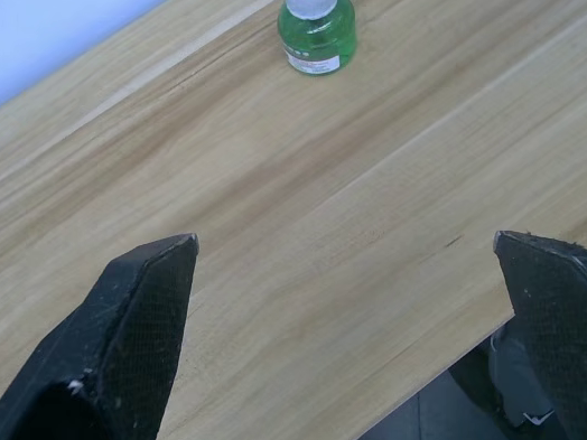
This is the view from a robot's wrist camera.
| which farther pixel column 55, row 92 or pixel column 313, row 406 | pixel column 55, row 92 |
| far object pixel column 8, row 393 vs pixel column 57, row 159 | pixel column 57, row 159 |
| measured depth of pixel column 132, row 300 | 7.0 cm |
